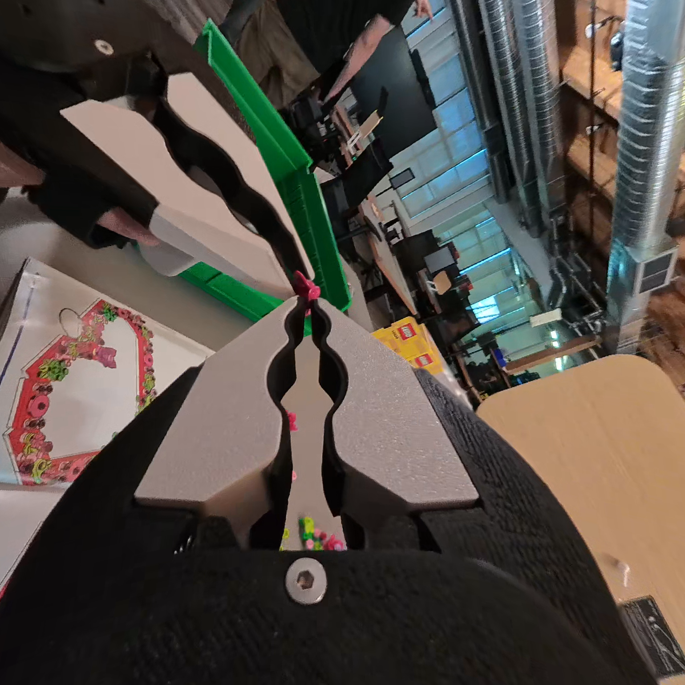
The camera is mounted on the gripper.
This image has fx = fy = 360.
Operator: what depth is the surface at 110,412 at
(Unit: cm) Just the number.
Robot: 19.5
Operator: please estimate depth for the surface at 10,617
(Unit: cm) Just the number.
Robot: 4.7
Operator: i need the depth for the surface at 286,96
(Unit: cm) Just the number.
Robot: 172.7
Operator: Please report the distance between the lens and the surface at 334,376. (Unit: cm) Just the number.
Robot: 10.1
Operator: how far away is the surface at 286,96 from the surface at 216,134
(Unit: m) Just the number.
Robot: 1.963
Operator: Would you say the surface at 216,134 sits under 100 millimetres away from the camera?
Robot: no
